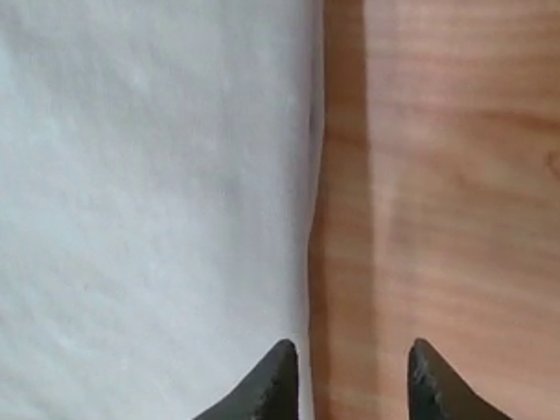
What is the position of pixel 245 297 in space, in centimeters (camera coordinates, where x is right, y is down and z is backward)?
(-0.9, 2.3, -19.1)

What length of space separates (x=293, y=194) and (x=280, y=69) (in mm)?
30

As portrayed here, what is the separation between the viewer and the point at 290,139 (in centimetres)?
16.6

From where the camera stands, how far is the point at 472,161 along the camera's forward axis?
0.502ft

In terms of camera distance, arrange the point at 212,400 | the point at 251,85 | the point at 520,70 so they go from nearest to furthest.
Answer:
the point at 520,70 < the point at 251,85 < the point at 212,400

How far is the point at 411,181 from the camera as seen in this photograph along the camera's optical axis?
16.1 centimetres

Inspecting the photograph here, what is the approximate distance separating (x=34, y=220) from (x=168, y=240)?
42 millimetres

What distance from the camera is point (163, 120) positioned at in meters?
0.177

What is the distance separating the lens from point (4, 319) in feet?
0.743

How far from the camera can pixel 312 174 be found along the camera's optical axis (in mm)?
168

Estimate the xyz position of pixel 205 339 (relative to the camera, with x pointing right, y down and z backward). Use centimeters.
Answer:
(-2.1, 3.7, -20.2)

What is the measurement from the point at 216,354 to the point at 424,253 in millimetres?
70

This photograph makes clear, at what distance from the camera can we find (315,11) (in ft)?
0.494

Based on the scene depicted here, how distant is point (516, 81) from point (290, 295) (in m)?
0.079

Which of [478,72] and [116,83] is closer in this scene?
[478,72]

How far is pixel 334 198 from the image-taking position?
0.560 ft

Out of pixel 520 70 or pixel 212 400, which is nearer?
pixel 520 70

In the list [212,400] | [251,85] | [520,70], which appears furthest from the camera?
[212,400]

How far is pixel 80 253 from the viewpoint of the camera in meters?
0.206

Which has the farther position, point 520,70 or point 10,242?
point 10,242

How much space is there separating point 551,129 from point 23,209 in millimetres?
143

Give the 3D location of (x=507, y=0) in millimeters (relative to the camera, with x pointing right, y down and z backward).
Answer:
(44, -40, -136)

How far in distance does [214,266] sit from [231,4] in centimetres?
6.8
